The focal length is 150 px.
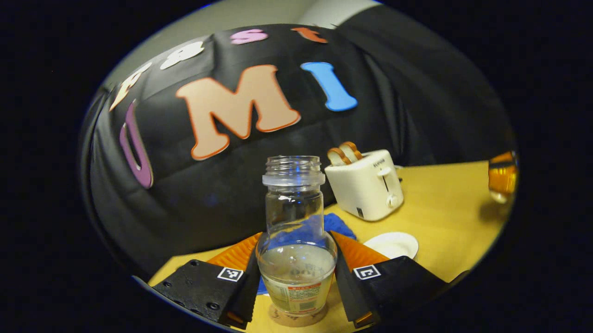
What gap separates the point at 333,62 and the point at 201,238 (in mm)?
922

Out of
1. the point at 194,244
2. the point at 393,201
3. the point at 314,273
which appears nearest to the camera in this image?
the point at 314,273

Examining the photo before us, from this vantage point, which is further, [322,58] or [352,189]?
[322,58]

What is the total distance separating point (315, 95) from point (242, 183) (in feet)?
1.382

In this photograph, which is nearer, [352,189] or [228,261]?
[228,261]

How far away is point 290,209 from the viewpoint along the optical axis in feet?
0.283

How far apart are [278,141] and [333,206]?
0.304 metres

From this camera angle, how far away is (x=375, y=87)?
0.457 meters

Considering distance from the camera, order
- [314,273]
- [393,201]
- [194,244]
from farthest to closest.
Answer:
[194,244], [393,201], [314,273]

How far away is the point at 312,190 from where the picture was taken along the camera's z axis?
0.089m

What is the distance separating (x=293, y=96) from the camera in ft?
1.530

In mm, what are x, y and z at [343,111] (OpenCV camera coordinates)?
(166, -233, 476)

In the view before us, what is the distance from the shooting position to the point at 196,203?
371 millimetres

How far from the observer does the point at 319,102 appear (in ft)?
1.552

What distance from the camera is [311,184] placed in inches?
3.48

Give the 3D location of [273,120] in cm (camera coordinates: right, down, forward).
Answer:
(-7.3, -17.4, 44.1)

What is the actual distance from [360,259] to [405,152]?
0.589m

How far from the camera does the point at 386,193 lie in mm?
266

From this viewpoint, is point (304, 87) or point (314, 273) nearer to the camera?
point (314, 273)

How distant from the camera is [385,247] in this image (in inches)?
7.17

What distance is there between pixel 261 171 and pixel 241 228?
8.45 inches

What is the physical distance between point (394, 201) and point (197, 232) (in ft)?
1.891

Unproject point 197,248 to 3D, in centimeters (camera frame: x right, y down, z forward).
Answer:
(-35.1, 32.0, 36.4)
